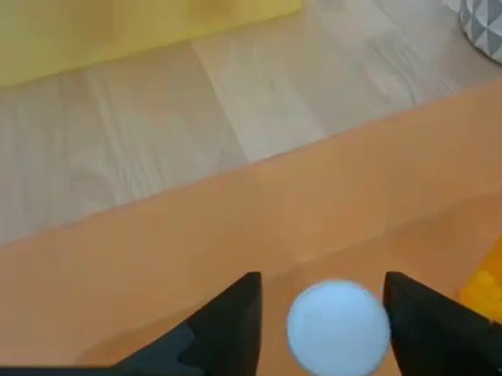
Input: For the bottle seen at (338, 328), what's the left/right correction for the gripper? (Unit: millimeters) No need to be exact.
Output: 3 millimetres right
